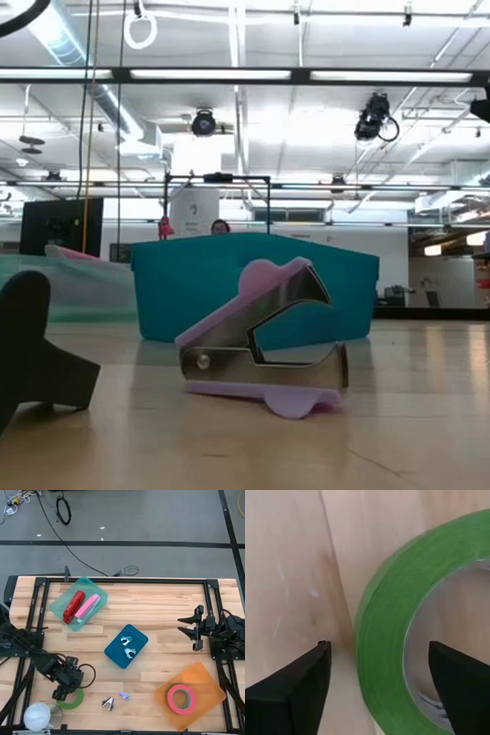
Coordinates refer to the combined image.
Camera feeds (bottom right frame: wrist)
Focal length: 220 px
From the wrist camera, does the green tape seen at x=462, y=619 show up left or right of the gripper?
Right
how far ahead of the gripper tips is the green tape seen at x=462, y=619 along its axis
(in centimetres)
1.5 centimetres
